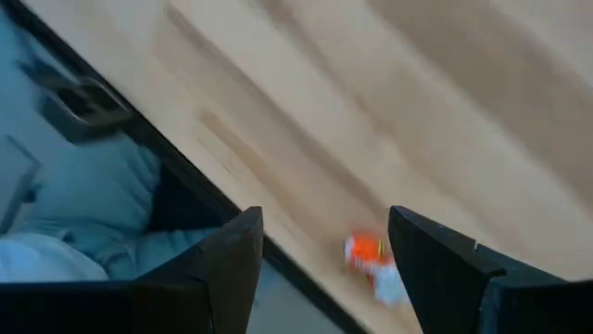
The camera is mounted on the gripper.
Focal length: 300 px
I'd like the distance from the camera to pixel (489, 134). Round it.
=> about 19 centimetres
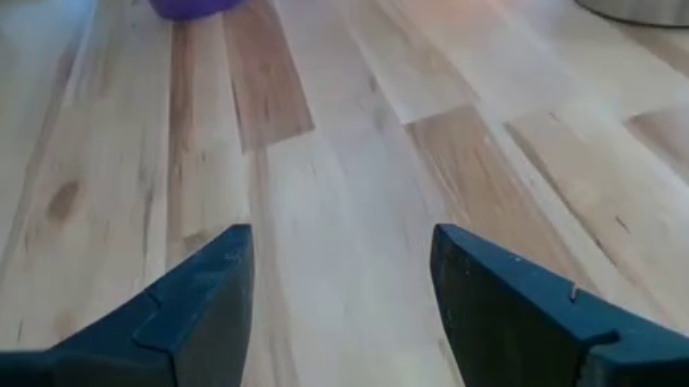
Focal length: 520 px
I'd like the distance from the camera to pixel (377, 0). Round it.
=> about 38 centimetres
